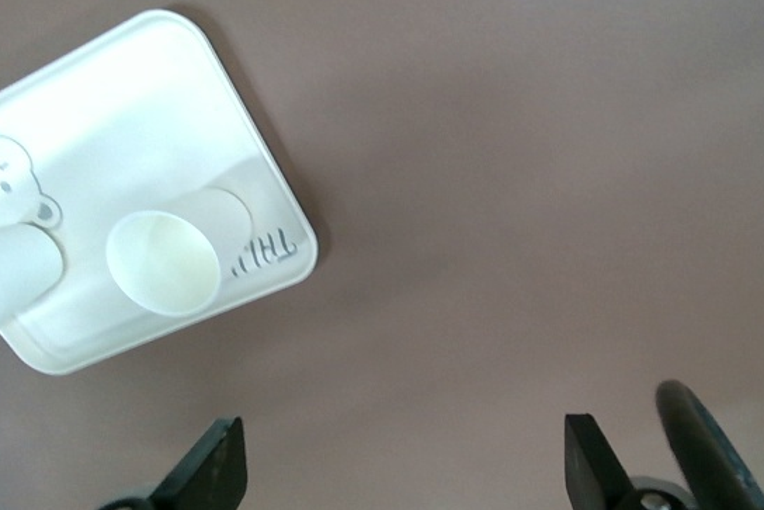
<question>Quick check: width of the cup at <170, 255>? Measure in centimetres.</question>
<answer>Maybe 9.6cm.</answer>
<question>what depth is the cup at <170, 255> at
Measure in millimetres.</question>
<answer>Maybe 398mm.</answer>
